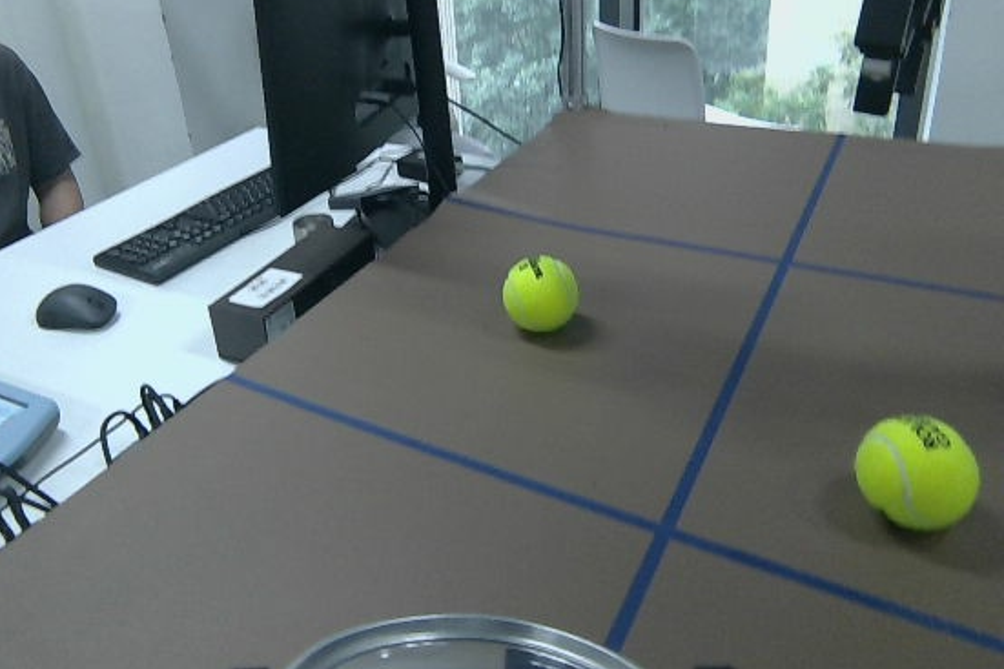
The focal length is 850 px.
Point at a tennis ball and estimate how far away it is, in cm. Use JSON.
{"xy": [917, 471], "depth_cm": 50.7}
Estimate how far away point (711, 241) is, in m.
0.902
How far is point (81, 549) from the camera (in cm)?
58.3
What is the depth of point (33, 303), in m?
1.129
